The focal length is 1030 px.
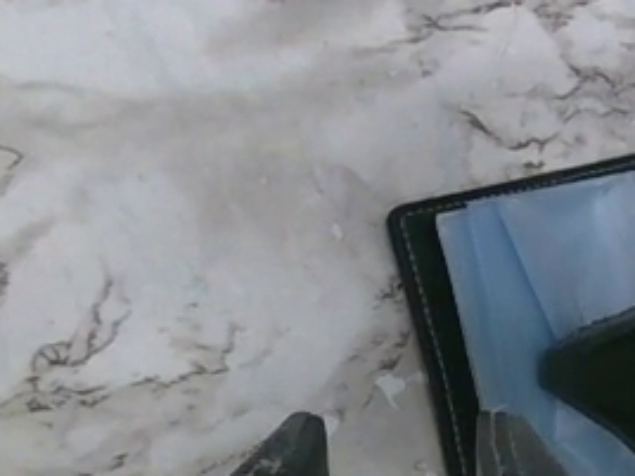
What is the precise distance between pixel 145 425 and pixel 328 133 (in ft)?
0.289

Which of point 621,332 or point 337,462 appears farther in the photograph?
point 337,462

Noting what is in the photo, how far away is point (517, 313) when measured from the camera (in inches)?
10.95

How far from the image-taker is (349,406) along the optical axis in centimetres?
26.9

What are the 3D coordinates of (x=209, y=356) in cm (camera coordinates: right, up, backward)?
(-2.6, -3.0, -26.0)

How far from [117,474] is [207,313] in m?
0.044

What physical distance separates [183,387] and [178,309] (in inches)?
0.76

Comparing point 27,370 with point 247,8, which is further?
point 247,8

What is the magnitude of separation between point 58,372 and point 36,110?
0.203 feet

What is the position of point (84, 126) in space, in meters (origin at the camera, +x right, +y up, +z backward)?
(-0.055, 0.026, -0.257)

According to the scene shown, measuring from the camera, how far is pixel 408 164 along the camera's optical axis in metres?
0.282

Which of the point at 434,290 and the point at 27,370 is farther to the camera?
the point at 434,290

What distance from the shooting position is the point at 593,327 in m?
0.259

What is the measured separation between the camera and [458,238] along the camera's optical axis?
27.4 cm

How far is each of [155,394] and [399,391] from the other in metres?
0.064

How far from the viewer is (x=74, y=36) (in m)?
0.260

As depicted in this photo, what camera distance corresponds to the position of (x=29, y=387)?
246 mm

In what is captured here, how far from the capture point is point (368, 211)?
0.909 ft

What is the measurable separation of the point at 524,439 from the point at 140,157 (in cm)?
15.8

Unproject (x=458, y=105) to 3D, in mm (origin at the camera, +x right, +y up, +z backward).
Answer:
(40, 37, -289)

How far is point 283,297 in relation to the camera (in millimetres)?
267
